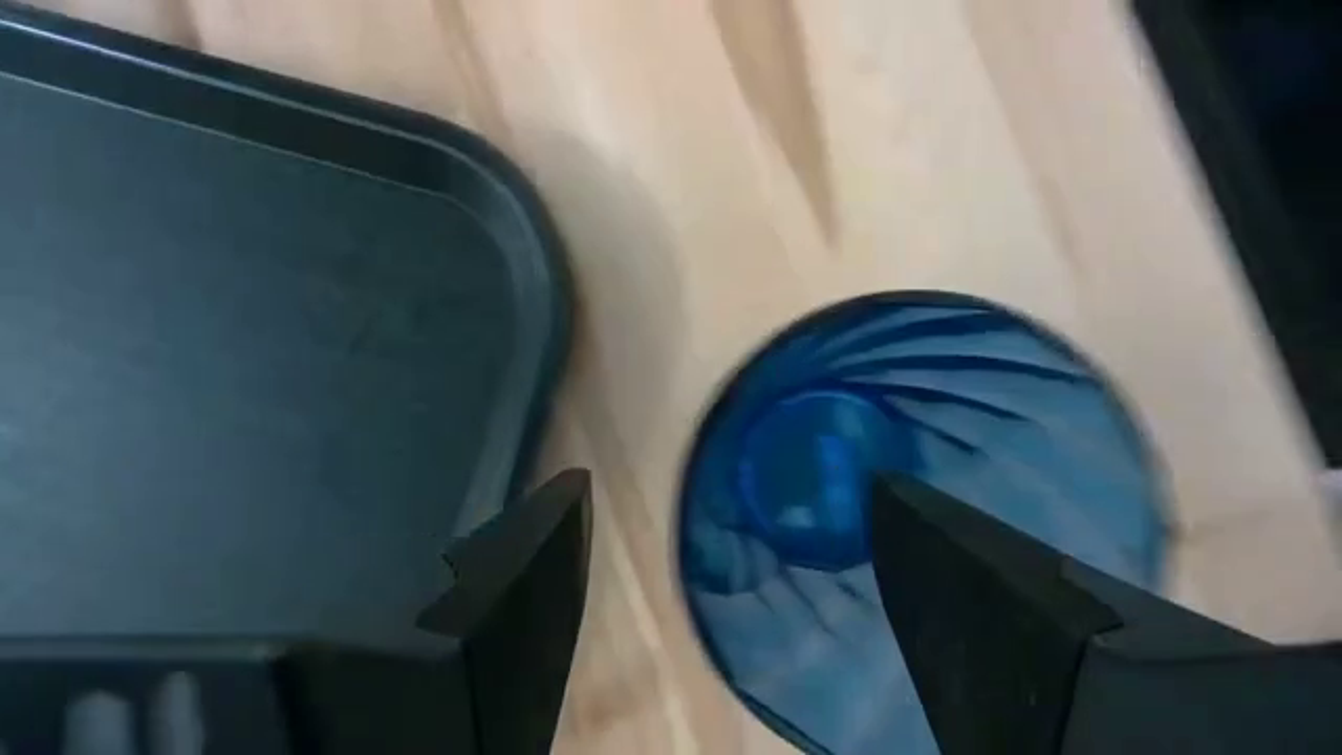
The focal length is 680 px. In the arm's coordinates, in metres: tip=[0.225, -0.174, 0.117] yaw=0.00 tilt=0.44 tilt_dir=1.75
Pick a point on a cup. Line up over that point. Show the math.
Cup: at (808, 479)
Spot straight below the gripper: (738, 467)
Error right in the image ≈ 0.024 m
Error up in the image ≈ -0.004 m
Image right, in the arm's axes = (cos(yaw), sin(yaw)) = (cos(0.00), sin(0.00)) = (1.000, 0.000)
Image up, in the arm's axes = (-sin(yaw), cos(yaw)) = (0.000, 1.000)
Move = error right × image right + error up × image up = 0.024 × (1.000, 0.000) + (-0.004) × (0.000, 1.000) = (0.024, -0.004) m
Target = tip + move = (0.225, -0.174) + (0.024, -0.004) = (0.249, -0.178) m
Distance to move = √(0.024² + (-0.004)²) = 0.024 m
Lined up already (within 0.02 m)? 0.024 ≥ 0.02, so no
